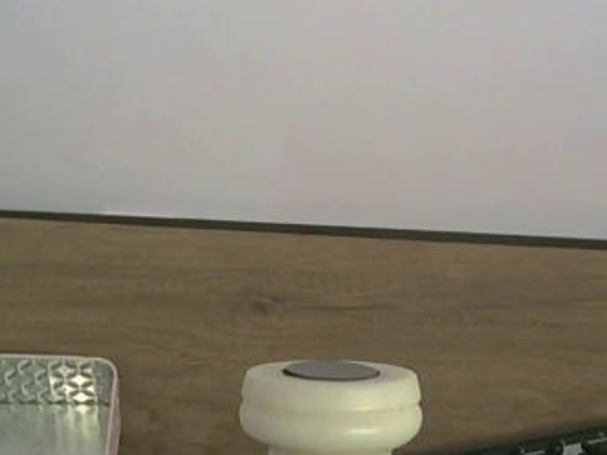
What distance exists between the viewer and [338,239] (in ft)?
2.072

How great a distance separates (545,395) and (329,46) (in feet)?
1.015

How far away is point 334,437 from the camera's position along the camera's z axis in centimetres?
6.9

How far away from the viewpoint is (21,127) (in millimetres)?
584

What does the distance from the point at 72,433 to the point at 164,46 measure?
0.288 m

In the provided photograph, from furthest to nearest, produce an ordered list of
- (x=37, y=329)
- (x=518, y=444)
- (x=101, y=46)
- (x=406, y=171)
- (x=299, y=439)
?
1. (x=406, y=171)
2. (x=101, y=46)
3. (x=37, y=329)
4. (x=518, y=444)
5. (x=299, y=439)

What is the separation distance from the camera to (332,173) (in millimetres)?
636

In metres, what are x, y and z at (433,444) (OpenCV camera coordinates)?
(0.087, 0.145, 0.471)

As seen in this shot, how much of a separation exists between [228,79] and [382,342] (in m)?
0.237

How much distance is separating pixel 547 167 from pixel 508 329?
0.555 ft

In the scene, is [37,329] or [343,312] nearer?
[37,329]

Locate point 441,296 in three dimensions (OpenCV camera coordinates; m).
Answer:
(0.114, 0.057, 0.590)

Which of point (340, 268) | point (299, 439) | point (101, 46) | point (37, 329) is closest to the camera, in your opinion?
point (299, 439)

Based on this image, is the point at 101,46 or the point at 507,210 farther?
the point at 507,210

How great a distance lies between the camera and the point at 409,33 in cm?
56.1

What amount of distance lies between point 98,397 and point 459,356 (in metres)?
0.262

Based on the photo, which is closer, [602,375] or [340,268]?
[602,375]

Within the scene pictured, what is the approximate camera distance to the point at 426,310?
0.575 m

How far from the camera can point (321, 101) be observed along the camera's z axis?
591 millimetres

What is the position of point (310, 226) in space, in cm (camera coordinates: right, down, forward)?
(0.7, 0.0, 66.8)

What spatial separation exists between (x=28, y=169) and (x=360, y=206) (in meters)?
0.289

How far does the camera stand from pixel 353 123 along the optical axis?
0.607 meters

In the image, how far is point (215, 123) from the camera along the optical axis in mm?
595
